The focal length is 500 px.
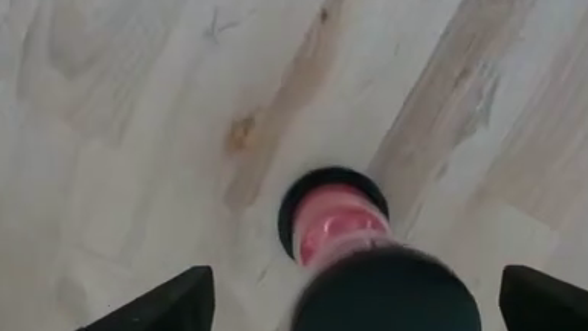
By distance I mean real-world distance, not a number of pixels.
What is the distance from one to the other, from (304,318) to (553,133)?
0.487 ft

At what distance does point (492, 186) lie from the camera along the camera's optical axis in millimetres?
207

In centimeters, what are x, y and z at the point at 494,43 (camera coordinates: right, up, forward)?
(7.9, 4.8, 19.6)

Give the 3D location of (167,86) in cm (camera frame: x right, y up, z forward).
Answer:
(-4.9, 3.1, 19.8)

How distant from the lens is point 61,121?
7.88 inches

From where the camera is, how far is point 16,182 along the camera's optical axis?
0.670ft

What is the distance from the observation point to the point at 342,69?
0.648 feet

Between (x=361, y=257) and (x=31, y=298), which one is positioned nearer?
(x=361, y=257)

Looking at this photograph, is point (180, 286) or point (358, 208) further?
point (358, 208)

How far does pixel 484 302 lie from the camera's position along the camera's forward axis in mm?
216

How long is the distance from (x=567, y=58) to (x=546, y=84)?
13 millimetres

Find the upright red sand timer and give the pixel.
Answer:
(342, 228)

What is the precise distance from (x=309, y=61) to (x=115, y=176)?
91mm

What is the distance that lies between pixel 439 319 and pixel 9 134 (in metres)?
0.178

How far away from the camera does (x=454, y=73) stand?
0.650ft

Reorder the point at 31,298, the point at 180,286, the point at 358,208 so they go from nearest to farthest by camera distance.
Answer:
the point at 180,286 → the point at 358,208 → the point at 31,298

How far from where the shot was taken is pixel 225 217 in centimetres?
20.8

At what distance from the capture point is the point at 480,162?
0.205 m
